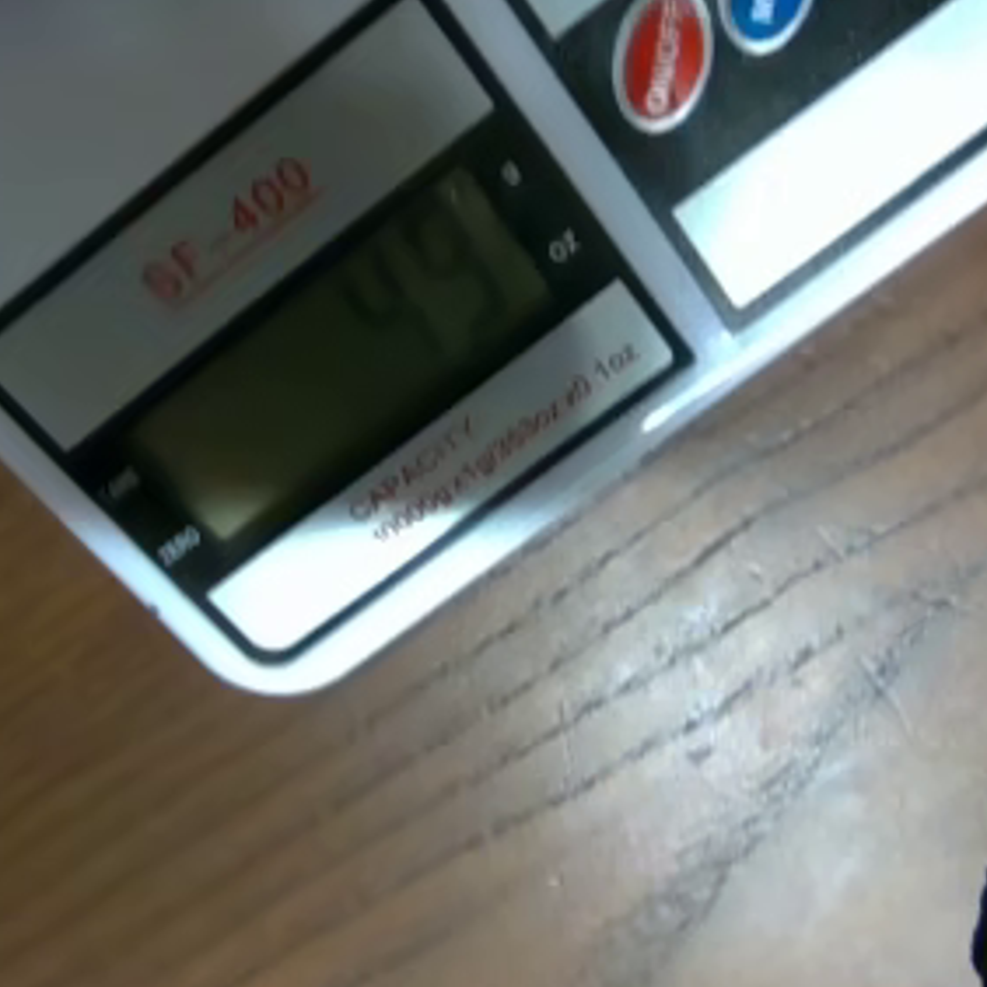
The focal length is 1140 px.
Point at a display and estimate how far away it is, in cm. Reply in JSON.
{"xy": [393, 327], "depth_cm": 13.6}
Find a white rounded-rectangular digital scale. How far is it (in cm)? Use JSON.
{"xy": [330, 204], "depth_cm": 13.0}
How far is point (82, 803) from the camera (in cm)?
17.1
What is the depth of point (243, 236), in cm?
13.0
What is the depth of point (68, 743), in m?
0.169
